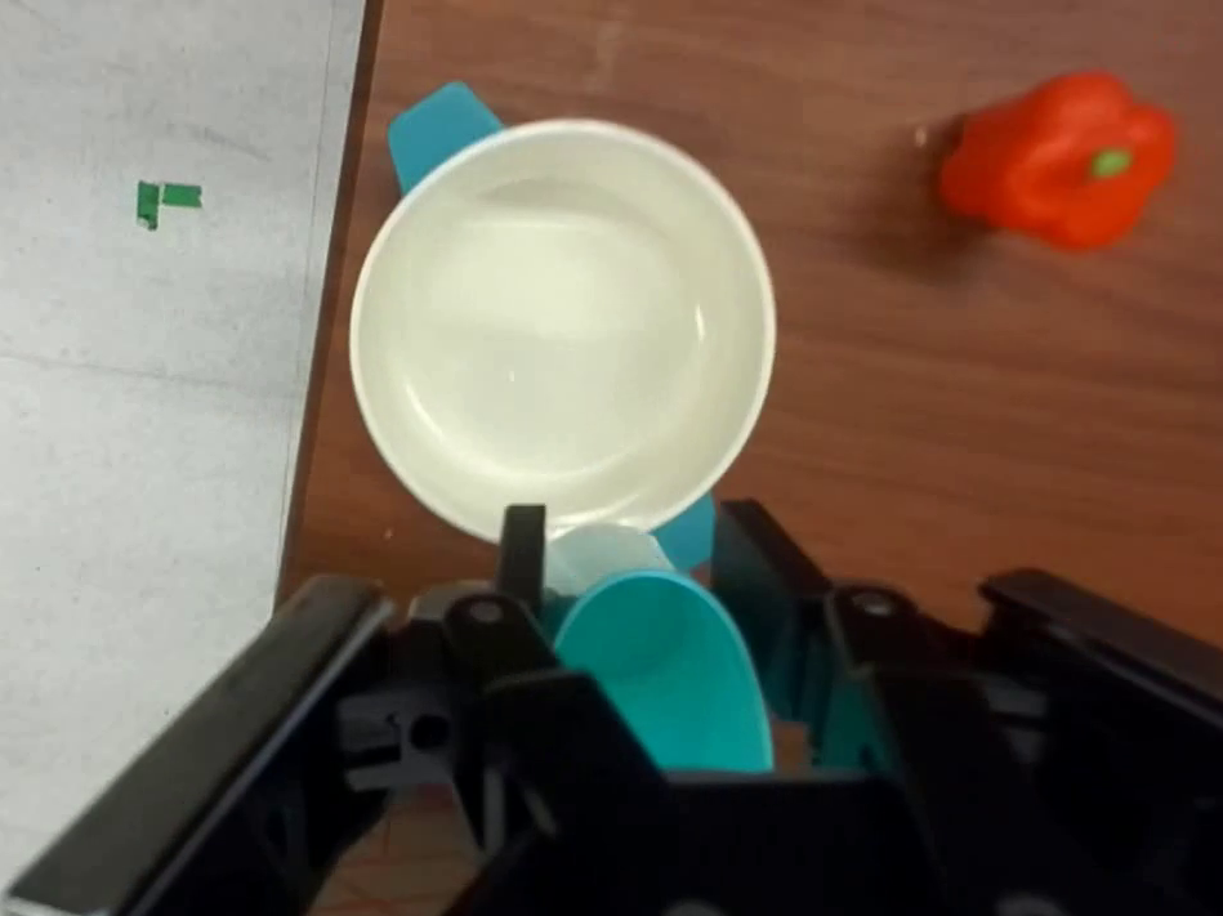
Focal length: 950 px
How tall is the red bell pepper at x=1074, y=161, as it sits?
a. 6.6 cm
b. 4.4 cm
a. 6.6 cm

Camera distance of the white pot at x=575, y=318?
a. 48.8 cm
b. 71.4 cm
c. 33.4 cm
c. 33.4 cm

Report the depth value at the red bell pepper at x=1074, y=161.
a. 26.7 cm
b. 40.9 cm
a. 26.7 cm

